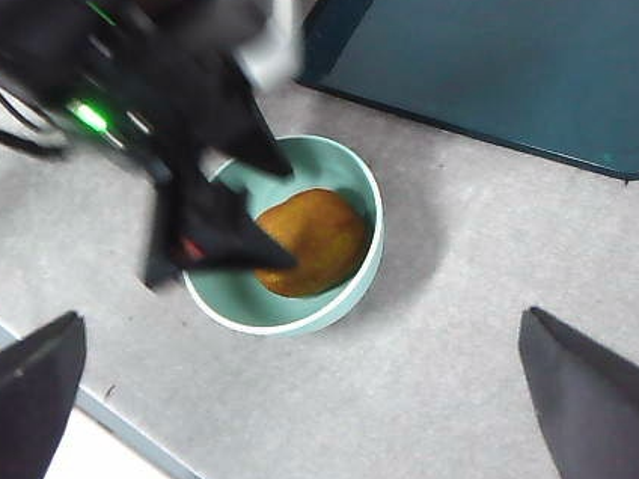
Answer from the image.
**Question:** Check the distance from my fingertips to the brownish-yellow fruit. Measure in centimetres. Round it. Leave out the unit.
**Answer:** 26

